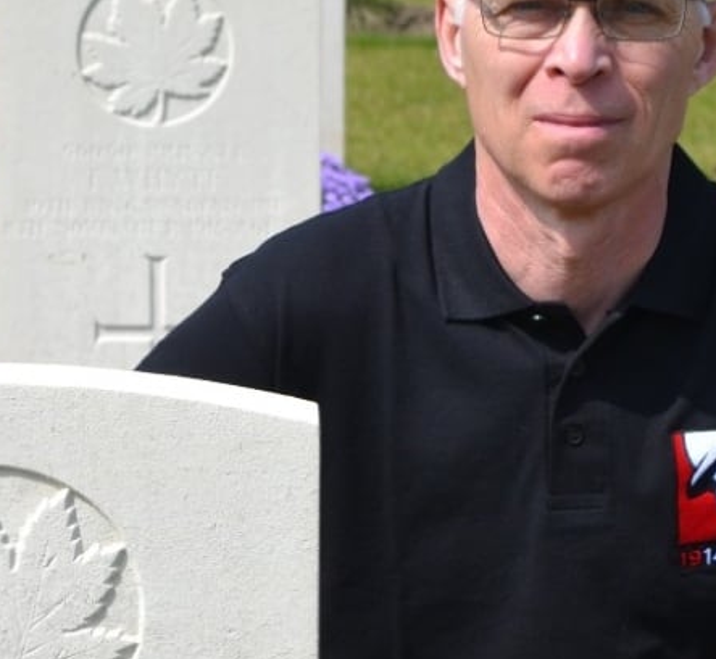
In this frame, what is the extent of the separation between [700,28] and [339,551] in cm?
69

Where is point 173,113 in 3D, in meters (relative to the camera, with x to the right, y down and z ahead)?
(-0.45, -0.52, 6.70)

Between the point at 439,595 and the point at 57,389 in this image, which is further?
the point at 439,595

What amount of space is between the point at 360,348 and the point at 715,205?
17.6 inches

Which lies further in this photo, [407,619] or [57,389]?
[407,619]

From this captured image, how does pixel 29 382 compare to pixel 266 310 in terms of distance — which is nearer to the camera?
pixel 29 382

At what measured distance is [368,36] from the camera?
42.3ft

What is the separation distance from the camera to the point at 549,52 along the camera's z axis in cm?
297

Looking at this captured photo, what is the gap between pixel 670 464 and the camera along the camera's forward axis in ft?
9.74

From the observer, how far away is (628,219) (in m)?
3.06

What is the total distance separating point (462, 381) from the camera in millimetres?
3017

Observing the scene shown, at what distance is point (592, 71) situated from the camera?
116 inches

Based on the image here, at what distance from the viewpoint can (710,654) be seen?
2999 millimetres

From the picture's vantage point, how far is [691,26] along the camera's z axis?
9.79 ft

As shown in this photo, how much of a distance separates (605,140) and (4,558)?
82 centimetres

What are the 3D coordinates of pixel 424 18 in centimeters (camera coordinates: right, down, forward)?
(32, -149, 1328)

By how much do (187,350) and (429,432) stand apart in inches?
11.4

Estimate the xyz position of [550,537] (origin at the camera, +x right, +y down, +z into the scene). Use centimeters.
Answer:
(21, 22, 296)

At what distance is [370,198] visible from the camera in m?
3.23
